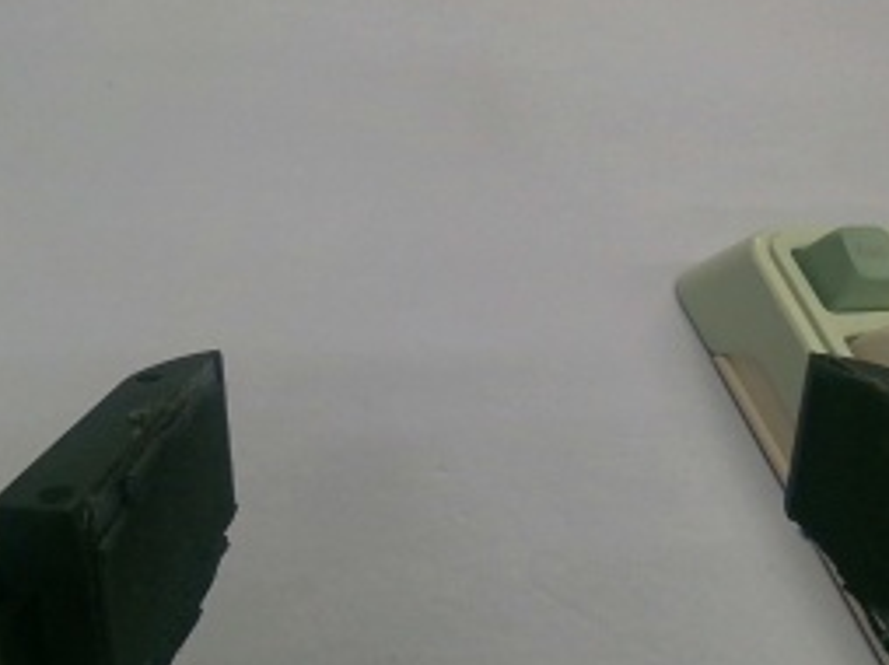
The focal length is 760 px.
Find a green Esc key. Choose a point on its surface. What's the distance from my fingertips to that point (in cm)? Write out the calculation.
Where the fingertips would meet: pixel (501, 399), depth ~ 11.2 cm
Green Esc key: pixel (848, 260), depth ~ 16.7 cm
Forward = object depth - fingertip depth = 16.7 - 11.2 = 5.5 cm
Right of the fingertips ~ 8.2 cm
Down from the fingertips ~ -3.0 cm
Total distance = sqrt(forward**2 + right**2 + down**2) = sqrt(5.5**2 + 8.2**2 + (-3.0)**2) = 10.3 cm
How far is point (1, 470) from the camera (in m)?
0.143
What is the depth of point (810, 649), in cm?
14.7
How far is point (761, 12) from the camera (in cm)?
34.4
